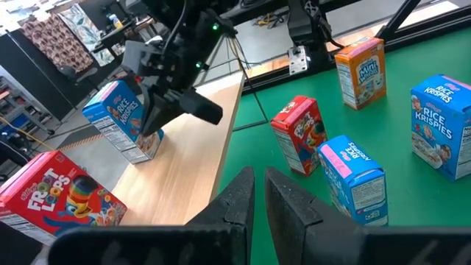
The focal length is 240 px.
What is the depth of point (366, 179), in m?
0.247
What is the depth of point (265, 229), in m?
0.387
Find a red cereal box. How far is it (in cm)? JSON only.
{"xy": [54, 201], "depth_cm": 25.4}
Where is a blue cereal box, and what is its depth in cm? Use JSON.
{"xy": [355, 176], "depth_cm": 24.9}
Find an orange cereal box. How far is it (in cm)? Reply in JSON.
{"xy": [360, 57], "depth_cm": 43.1}
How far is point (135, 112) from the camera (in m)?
0.383
